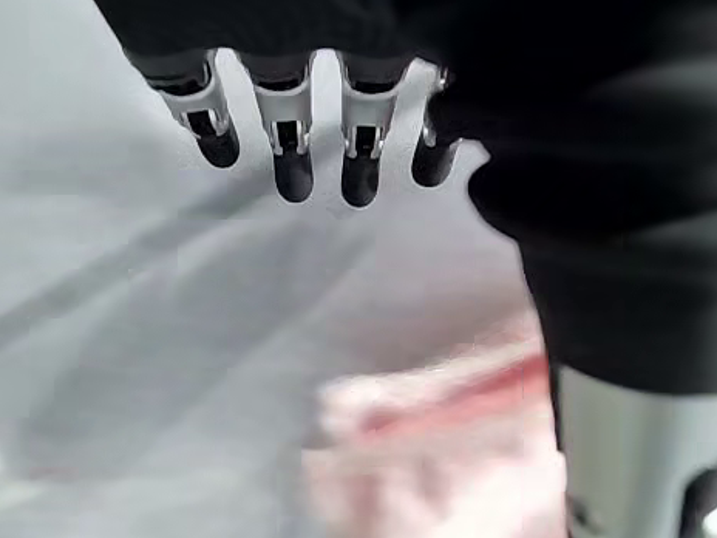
If I'm looking through this camera, how far away is the spot at (608, 237), in centimeters? No need to be exact.
Answer: In this image, the depth of the spot at (608, 237) is roughly 6 centimeters.
Compute the depth of the spot at (584, 478) in camera coordinates. I need it in centimeters. No need to be exact.
Answer: Looking through the camera, the spot at (584, 478) is about 9 centimeters away.
What is the distance between the camera and the spot at (646, 368), in centimeters? No need to be exact.
Answer: The spot at (646, 368) appears at a camera distance of 7 centimeters.
What's the depth to the spot at (615, 429), in centimeters? No need to be exact.
Answer: The distance from the camera to the spot at (615, 429) is 8 centimeters.
dist the spot at (615, 429) to the spot at (251, 23), in centimeters? No need to be exact.
Answer: A straight line from the spot at (615, 429) to the spot at (251, 23) would be 9 centimeters long.
Find the depth of the spot at (251, 23). I need it in centimeters. No need to be exact.
Answer: The spot at (251, 23) sits 8 centimeters from the camera.
Can you tell how far the spot at (623, 282) is from the camera, in centimeters? No need to be exact.
Answer: The spot at (623, 282) has a depth from the camera of 7 centimeters.
